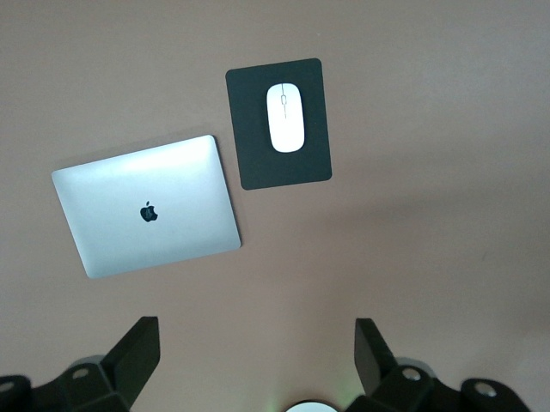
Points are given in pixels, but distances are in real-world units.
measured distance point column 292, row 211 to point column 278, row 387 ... 376 mm
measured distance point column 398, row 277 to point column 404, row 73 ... 372 mm
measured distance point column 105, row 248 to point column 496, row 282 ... 753 mm
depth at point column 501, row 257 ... 631 mm
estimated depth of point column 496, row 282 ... 641 mm
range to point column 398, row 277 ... 640 mm
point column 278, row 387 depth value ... 690 mm
